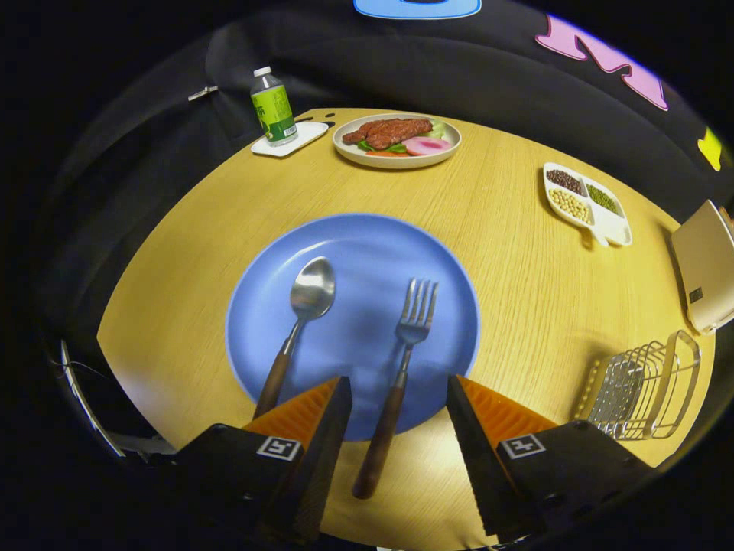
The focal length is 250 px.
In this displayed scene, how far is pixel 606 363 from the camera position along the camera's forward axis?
12.9 centimetres

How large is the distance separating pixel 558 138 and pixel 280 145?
0.64m

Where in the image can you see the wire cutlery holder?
(644, 387)

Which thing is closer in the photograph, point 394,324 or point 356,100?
point 394,324

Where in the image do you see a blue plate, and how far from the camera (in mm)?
(365, 253), 238 mm

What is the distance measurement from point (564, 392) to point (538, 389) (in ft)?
0.10

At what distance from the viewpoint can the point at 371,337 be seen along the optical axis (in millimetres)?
196

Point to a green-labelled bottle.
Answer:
(273, 106)

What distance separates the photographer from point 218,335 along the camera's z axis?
8.62 inches

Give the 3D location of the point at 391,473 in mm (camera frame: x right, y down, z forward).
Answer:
(11, 175, 134)

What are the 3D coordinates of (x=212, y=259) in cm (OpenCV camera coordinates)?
(-19.9, -2.5, 27.7)

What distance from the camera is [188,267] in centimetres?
27.8

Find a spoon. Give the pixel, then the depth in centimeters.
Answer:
(304,314), 20.8 centimeters

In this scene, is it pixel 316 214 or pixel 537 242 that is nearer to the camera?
pixel 537 242

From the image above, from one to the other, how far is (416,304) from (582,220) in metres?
0.27

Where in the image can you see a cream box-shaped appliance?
(709, 268)

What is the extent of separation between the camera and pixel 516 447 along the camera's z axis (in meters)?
0.05

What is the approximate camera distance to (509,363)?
17.2cm

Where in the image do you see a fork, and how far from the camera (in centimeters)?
[400,367], 17.2 centimeters

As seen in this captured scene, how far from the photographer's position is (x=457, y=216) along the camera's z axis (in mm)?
266

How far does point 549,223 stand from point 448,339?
22.1cm

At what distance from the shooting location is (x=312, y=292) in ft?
0.72

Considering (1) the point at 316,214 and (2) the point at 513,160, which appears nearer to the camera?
(1) the point at 316,214
